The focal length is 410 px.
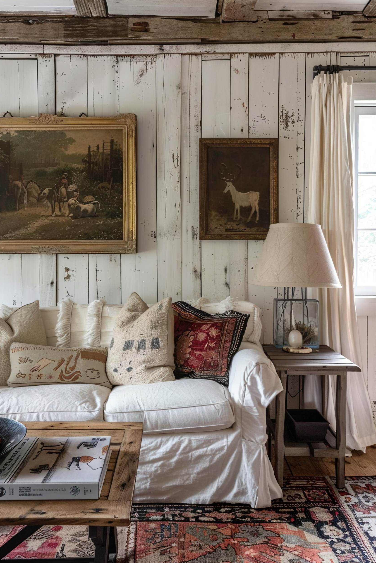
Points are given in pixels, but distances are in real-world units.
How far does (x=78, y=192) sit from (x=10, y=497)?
2046 millimetres

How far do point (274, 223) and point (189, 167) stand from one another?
27.8 inches

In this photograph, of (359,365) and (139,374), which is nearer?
(139,374)

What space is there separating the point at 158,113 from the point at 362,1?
4.79ft

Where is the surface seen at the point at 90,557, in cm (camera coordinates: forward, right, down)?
(134, -32, 91)

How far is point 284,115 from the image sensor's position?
2.75 m

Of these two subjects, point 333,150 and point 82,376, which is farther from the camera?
point 333,150

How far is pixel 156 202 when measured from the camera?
9.04ft

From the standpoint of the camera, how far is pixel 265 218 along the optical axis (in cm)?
274

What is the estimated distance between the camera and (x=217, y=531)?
1704 millimetres

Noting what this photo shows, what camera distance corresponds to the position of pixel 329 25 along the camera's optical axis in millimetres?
2686

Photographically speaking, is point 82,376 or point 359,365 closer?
point 82,376

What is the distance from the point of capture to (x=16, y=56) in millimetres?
2724

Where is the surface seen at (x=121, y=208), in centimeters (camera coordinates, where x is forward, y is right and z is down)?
(272, -45, -49)

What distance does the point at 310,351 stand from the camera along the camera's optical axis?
2359 mm

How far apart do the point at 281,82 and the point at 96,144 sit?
1309 millimetres

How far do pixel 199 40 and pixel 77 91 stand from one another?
881 mm

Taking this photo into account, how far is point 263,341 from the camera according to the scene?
279cm

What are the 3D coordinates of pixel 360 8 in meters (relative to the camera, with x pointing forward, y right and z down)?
(2.63, 1.12, -1.78)

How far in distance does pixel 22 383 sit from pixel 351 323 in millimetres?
2021

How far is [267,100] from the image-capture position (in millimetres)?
2744
